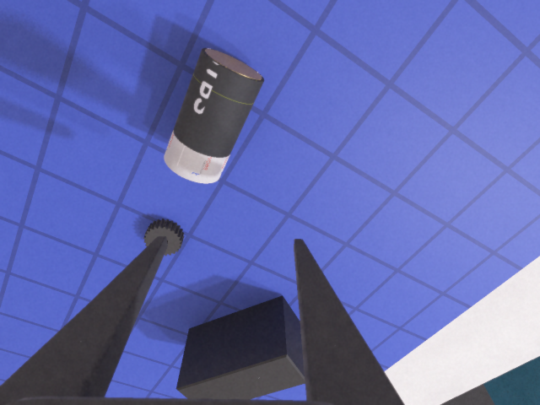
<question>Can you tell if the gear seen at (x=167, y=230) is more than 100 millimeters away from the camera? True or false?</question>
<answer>True</answer>
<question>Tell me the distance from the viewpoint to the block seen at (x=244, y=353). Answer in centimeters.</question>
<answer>About 24.3 centimeters</answer>
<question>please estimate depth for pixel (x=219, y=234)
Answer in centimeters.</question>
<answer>About 23.9 centimeters</answer>
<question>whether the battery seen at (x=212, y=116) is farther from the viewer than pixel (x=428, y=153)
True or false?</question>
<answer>False</answer>
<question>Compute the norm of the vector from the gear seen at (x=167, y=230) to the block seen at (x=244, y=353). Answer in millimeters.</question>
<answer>About 106 millimeters</answer>
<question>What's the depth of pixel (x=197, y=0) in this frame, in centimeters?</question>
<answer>About 16.3 centimeters</answer>
